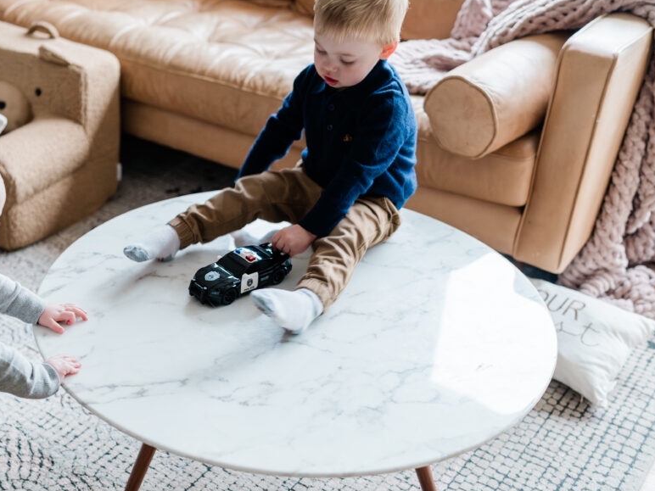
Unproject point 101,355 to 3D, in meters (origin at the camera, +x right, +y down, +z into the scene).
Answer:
(-0.31, 0.15, 1.06)

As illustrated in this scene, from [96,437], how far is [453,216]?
0.94m

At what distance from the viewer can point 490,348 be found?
115 cm

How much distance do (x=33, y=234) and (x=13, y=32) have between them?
578 millimetres

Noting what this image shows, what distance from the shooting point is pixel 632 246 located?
6.52ft

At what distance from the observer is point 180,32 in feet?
7.08

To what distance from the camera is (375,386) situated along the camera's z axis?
1059mm

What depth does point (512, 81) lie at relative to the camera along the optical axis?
64.3 inches

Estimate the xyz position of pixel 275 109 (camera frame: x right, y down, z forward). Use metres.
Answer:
(-0.13, -0.33, 1.93)

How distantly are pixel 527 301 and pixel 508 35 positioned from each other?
32.6 inches

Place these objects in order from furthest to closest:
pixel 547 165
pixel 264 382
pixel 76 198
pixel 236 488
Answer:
1. pixel 76 198
2. pixel 547 165
3. pixel 236 488
4. pixel 264 382

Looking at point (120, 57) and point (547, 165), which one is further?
point (120, 57)

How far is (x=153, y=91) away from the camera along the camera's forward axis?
208 centimetres

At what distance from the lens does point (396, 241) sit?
143 centimetres

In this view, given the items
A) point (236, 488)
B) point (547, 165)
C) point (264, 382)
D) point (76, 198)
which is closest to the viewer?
point (264, 382)

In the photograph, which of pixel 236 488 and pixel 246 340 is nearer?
pixel 246 340

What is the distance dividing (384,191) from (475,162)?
0.41m

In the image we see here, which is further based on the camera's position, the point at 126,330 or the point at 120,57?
the point at 120,57

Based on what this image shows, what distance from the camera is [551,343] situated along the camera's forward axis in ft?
3.85

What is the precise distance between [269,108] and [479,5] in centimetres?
62

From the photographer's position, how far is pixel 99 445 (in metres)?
1.42

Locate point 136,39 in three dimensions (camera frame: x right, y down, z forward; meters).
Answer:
(-0.51, -0.55, 2.09)

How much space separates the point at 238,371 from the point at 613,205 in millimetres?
1165
